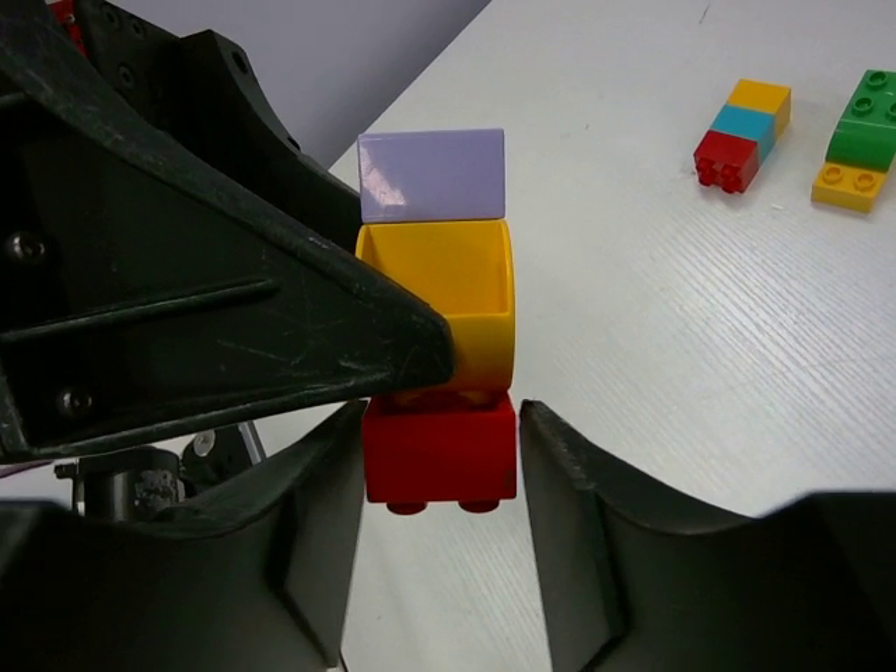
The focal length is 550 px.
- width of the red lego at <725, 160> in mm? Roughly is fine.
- 40 millimeters
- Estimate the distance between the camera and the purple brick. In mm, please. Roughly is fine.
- 119 millimeters
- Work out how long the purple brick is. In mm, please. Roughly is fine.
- 31 millimeters
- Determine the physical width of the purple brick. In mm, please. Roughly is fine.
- 19 millimeters
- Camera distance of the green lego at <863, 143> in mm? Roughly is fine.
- 300 millimeters
